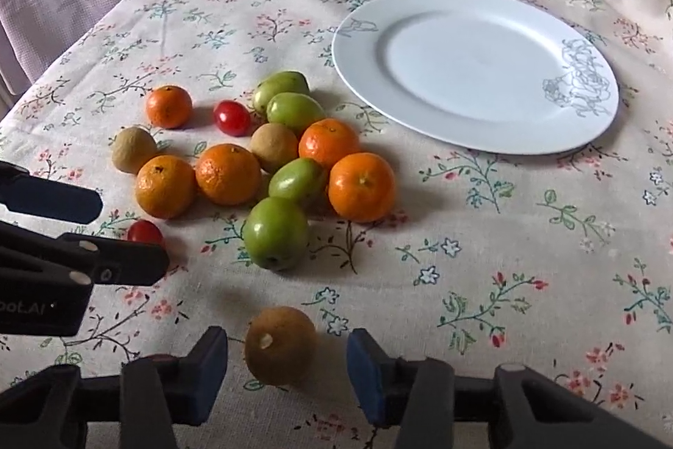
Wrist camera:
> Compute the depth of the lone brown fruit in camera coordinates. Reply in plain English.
About 157 millimeters from the camera.
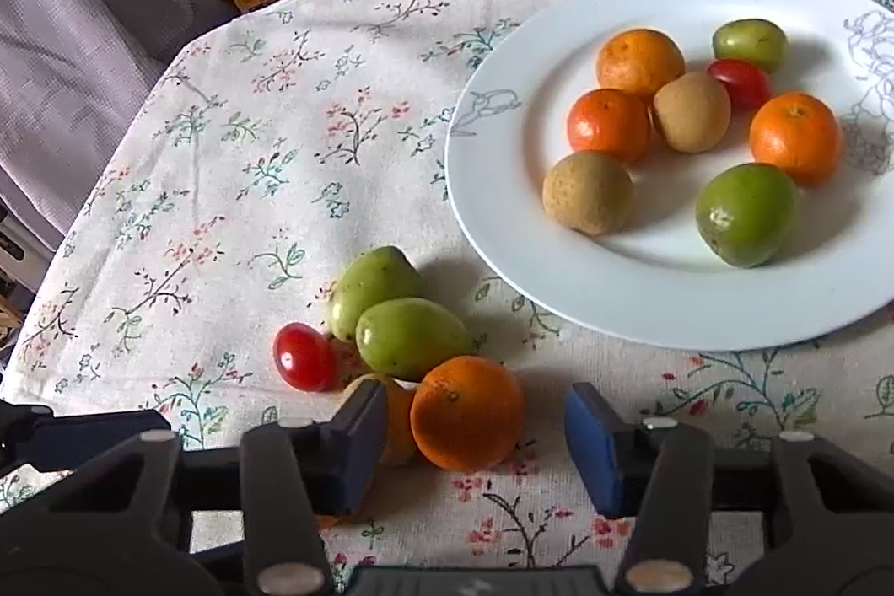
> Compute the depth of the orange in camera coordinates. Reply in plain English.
About 162 millimeters from the camera.
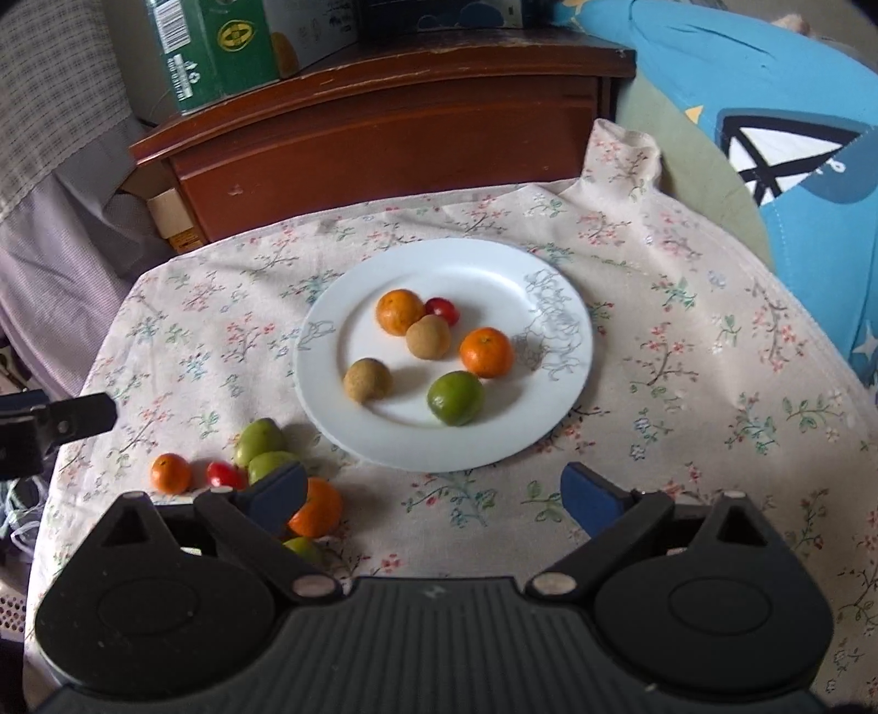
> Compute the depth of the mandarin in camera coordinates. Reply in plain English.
About 200 millimeters from the camera.
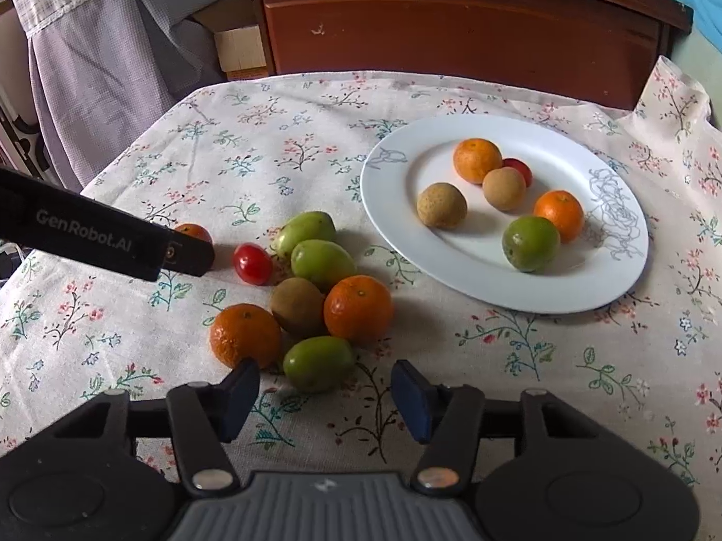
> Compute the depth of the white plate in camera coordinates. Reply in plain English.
About 182 millimeters from the camera.
